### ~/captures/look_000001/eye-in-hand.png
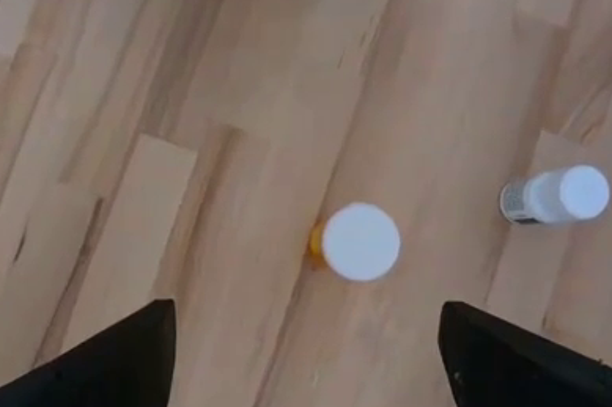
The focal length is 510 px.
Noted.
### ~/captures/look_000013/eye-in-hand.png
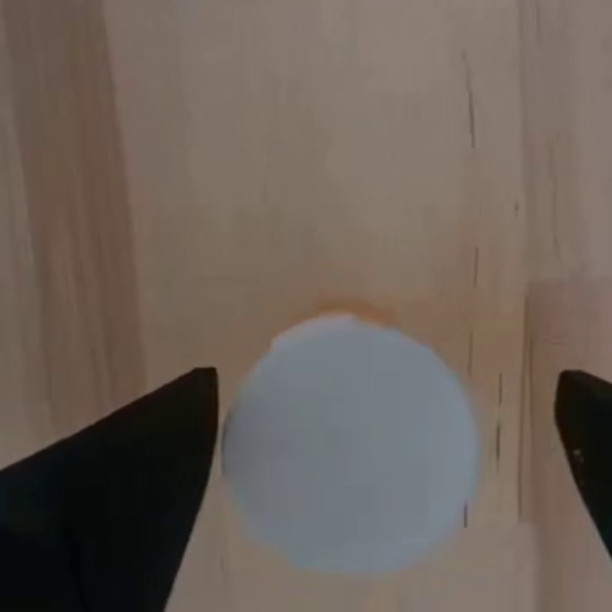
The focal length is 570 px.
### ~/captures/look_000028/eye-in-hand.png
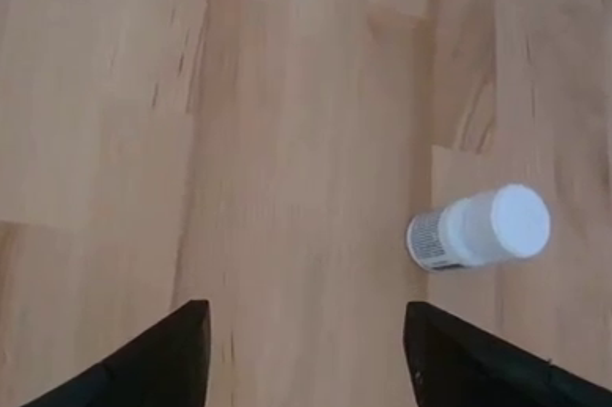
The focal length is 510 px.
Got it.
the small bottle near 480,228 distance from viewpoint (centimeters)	23.1
